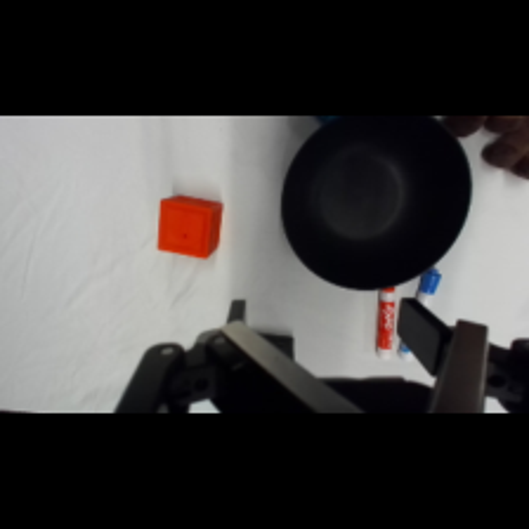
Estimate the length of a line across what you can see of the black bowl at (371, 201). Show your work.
Actual size ~ 17.5 cm
Opposite edges: (284, 203), (468, 203)
Apparent size = 468 - 284 = 184 px
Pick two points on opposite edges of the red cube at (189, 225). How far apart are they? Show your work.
Actual size ~ 5.8 cm
Opposite edges: (186, 253), (192, 200)
Apparent size = sqrt((192 - 186)**2 + (253 - 200)**2) = 53 px
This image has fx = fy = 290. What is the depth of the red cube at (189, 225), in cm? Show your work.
Distance from the camera = focal length * actual size / apparent size = 290 * 5.8 / 53 = 31.7 cm
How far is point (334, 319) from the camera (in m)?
0.375
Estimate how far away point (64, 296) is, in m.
0.393
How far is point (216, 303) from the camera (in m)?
0.380
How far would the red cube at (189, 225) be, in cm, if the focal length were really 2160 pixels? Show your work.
Distance from the camera = focal length * actual size / apparent size = 2160 * 5.8 / 53 = 236.4 cm
